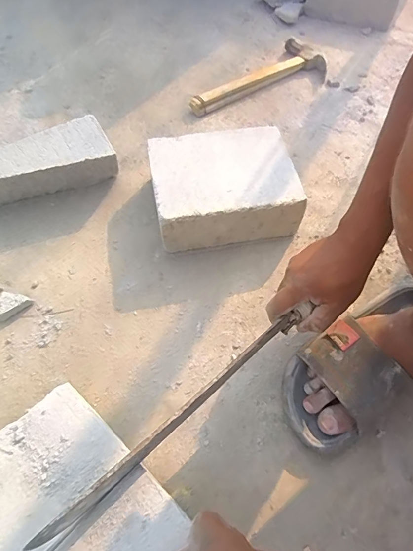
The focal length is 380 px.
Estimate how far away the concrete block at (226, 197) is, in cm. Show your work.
Edges: (154, 197), (298, 176)
True size ~ 21.6 cm
Size in pixels = sqrt((298 - 154)**2 + (197 - 176)**2) = 146 px
Depth = focal length * true size / size in pixels = 380 * 21.6 / 146 = 56.2 cm
